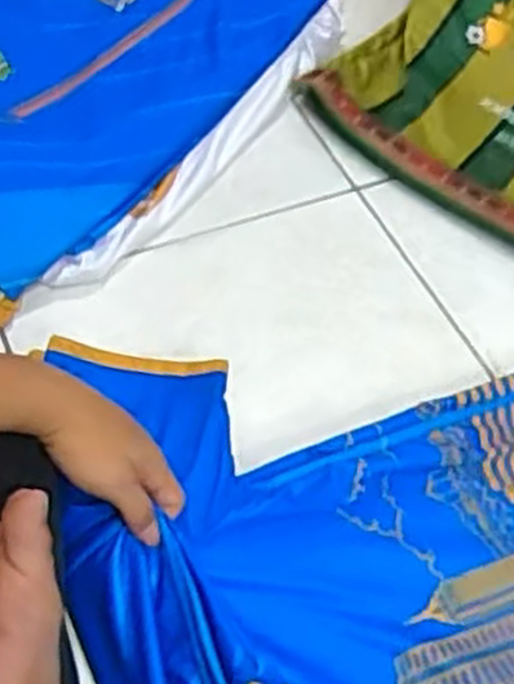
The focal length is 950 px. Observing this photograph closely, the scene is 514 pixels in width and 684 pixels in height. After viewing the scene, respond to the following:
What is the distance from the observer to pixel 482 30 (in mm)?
1132

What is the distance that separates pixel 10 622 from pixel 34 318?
1.245 feet

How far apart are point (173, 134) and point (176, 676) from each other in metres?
0.565

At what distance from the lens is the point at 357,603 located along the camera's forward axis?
761mm

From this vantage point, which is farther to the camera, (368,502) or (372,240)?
(372,240)

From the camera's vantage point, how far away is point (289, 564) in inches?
29.83

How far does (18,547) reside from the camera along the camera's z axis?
1.775 feet

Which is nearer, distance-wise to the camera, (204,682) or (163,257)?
(204,682)

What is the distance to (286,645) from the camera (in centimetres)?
73.2

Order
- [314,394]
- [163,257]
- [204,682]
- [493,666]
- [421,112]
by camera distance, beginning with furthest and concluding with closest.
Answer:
[421,112]
[163,257]
[314,394]
[493,666]
[204,682]

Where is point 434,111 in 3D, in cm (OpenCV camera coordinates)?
(20.1, -26.5, 110.1)

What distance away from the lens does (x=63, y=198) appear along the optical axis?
0.905 metres

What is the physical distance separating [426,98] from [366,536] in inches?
21.99

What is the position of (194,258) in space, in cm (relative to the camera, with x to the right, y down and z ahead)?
(-6.3, -8.3, 93.2)

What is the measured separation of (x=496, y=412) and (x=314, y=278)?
210mm

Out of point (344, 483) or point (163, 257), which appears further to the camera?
point (163, 257)

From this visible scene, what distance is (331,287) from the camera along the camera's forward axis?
0.930 m

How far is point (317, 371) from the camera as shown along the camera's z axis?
86.2 cm

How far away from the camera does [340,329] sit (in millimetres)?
898

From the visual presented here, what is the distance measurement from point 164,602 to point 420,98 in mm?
695

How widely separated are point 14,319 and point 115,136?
0.774ft

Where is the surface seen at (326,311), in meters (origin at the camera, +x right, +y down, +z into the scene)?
(0.064, -0.030, 0.912)

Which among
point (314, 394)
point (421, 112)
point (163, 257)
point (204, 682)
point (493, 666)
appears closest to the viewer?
point (204, 682)
